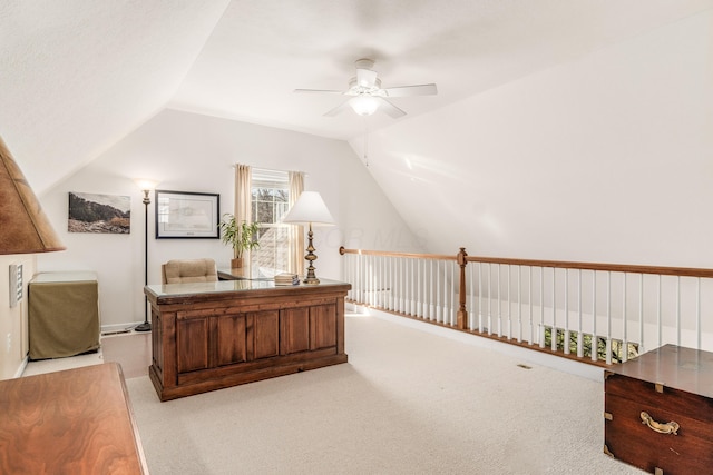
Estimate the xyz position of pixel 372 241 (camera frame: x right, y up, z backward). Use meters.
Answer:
(0.30, -0.08, -7.14)

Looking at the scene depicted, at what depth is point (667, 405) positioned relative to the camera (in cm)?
185

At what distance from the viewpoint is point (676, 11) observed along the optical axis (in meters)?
2.72

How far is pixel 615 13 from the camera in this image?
277 cm

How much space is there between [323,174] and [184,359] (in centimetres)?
426

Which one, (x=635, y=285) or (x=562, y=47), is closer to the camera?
(x=562, y=47)

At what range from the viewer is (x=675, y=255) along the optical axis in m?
4.24

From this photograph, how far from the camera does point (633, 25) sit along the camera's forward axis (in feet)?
9.57

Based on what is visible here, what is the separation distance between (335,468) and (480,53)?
3.43m

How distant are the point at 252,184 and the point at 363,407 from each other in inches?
162

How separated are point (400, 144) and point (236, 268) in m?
3.08

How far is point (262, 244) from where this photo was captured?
6000 mm

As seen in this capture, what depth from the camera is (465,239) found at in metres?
6.62

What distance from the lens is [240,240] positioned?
537cm

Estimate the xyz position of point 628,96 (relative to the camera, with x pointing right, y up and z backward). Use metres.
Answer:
(2.44, 1.27, -3.42)

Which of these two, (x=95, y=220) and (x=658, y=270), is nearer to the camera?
(x=658, y=270)

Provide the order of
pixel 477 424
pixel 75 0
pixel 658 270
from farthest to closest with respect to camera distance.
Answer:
1. pixel 658 270
2. pixel 477 424
3. pixel 75 0

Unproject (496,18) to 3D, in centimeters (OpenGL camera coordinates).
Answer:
(105, 164, -286)

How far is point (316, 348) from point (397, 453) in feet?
4.74

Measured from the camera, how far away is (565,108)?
389 centimetres

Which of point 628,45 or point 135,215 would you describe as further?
point 135,215

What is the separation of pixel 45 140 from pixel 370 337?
3.46 metres

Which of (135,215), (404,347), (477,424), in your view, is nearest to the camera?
(477,424)
